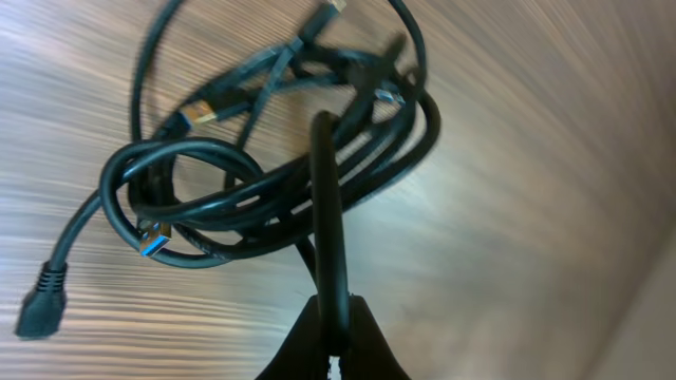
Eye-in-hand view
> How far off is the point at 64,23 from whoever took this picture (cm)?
roughly 16.6 centimetres
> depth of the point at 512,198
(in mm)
roughly 409 millimetres
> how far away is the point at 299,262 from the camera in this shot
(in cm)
roughly 28.4 centimetres
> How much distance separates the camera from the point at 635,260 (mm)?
roughly 720 millimetres
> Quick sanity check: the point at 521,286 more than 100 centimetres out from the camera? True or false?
false
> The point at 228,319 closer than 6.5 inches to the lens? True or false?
false
